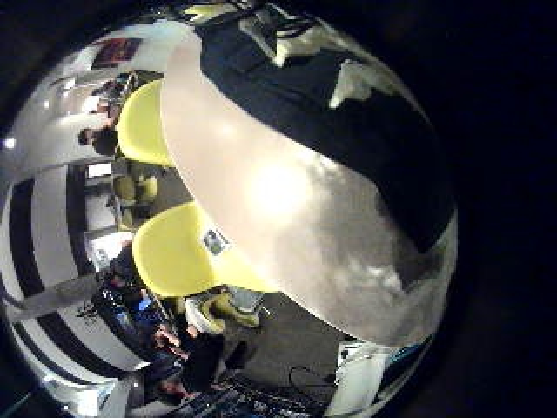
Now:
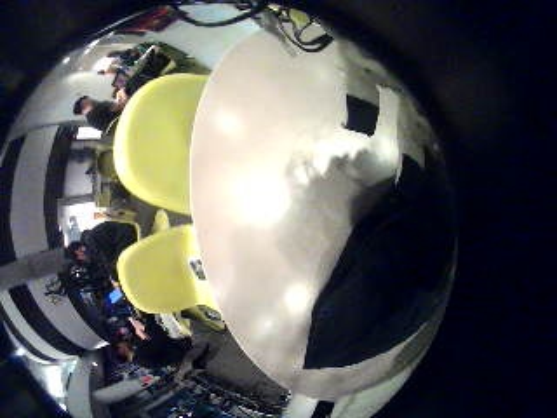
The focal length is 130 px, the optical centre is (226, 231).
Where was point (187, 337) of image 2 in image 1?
[218, 334]
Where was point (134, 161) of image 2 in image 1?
[133, 135]
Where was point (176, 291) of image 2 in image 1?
[192, 270]
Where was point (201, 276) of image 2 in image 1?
[215, 249]
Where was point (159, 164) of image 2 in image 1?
[151, 133]
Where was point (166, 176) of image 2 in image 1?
[157, 139]
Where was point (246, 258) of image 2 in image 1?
[192, 116]
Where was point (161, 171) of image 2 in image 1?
[153, 137]
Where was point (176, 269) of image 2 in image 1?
[190, 247]
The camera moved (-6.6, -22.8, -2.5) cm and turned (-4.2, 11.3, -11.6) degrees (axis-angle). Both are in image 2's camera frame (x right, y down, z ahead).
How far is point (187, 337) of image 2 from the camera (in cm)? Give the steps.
Match in image 1: (218, 334)
Lens distortion: too large to triangulate
Depth ≈ 102.6 cm
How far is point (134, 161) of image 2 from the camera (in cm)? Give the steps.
Match in image 1: (133, 135)
Lens distortion: too large to triangulate
Depth ≈ 24.2 cm
